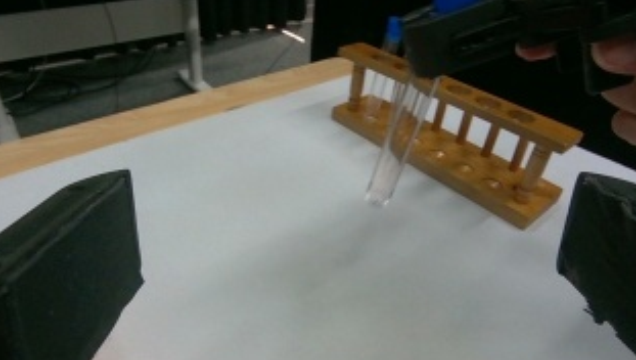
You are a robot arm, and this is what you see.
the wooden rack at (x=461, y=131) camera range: 0.459 metres
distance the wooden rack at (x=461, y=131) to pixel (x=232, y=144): 0.236 metres
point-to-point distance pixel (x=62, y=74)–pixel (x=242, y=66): 0.809 metres
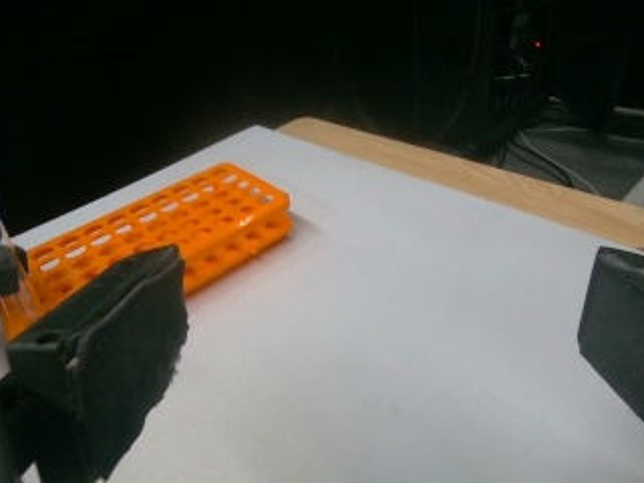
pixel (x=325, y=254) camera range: 0.410 metres
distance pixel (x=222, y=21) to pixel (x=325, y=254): 1.108 metres
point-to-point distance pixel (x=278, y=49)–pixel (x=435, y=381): 1.420 metres
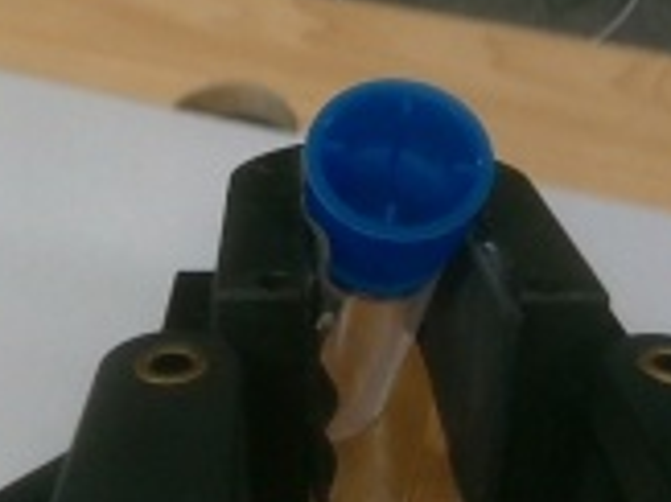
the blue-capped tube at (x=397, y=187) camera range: 0.094 metres
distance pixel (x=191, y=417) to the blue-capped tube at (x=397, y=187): 0.039 metres
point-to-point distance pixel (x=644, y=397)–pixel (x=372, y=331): 0.036 metres
